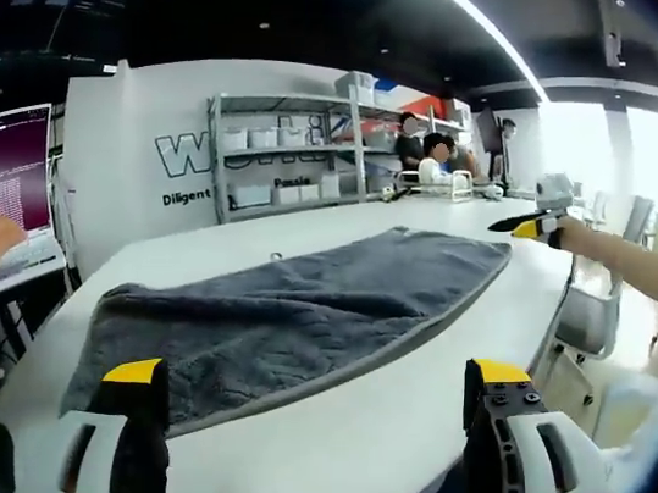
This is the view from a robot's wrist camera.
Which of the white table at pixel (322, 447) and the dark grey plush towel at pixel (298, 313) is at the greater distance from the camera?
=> dark grey plush towel
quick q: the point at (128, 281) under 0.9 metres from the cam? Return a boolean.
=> True
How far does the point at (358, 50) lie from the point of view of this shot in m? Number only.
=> 2.72
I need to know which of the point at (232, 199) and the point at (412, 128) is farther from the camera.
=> point at (412, 128)
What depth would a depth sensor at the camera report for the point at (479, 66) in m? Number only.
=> 3.05
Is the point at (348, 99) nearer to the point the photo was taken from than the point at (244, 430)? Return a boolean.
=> False
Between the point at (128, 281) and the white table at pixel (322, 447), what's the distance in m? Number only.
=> 0.53
